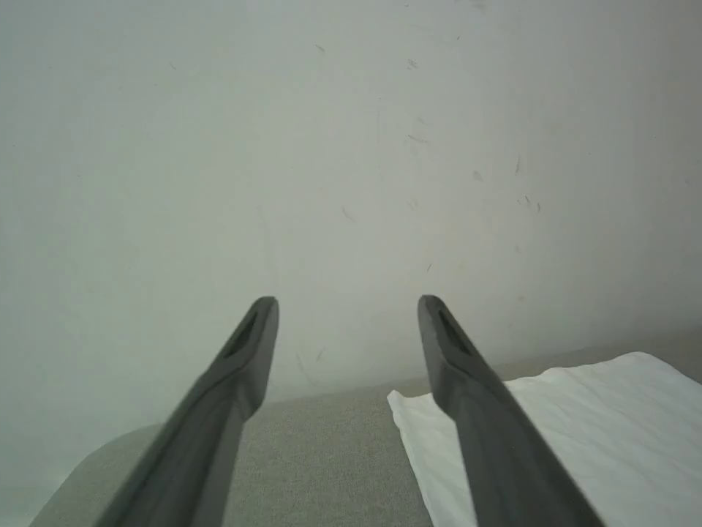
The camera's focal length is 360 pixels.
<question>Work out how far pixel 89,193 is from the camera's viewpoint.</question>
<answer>~505 mm.</answer>
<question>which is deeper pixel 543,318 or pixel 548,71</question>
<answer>Pixel 543,318.</answer>
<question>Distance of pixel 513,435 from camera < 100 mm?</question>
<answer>Yes.</answer>
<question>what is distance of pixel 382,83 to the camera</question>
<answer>~478 mm.</answer>
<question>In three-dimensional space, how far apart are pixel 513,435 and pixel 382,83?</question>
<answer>~499 mm.</answer>
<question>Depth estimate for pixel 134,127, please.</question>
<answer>~480 mm.</answer>
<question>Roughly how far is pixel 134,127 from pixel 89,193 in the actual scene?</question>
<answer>~117 mm.</answer>
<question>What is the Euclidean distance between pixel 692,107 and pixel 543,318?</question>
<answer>~397 mm.</answer>
